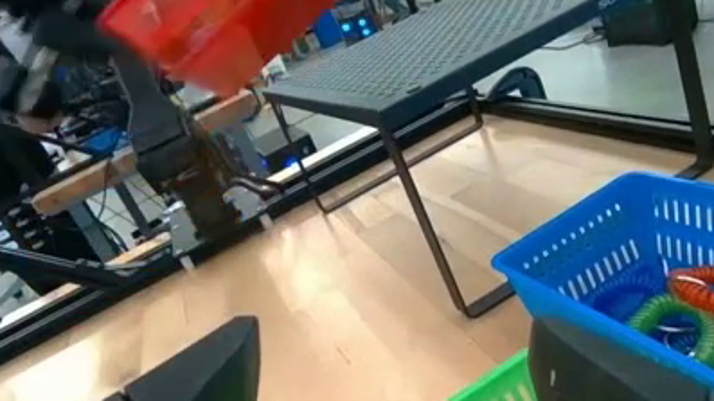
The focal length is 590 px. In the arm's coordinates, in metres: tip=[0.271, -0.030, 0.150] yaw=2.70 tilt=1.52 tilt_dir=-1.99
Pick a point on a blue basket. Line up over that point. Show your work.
Blue basket: pixel (655, 225)
Spot straight below the gripper: below the picture
Error right in the picture ~ 0.130 m
Error up in the picture ~ 0.230 m
Picture right, in the arm's axes = (cos(yaw), sin(yaw)) = (cos(2.70), sin(2.70)) = (-0.904, 0.427)
Picture up, in the arm's axes = (-sin(yaw), cos(yaw)) = (-0.427, -0.904)
Move = error right * picture right + error up * picture up = 0.130 * (-0.904, 0.427) + 0.230 * (-0.427, -0.904) = (-0.216, -0.152) m
New position = tip + move = (0.271, -0.030) + (-0.216, -0.152) = (0.055, -0.182) m
Length of the move = sqrt((-0.216)**2 + (-0.152)**2) = 0.264 m
Lined up to begin with (within 0.02 m)? 0.264 >= 0.02, so no
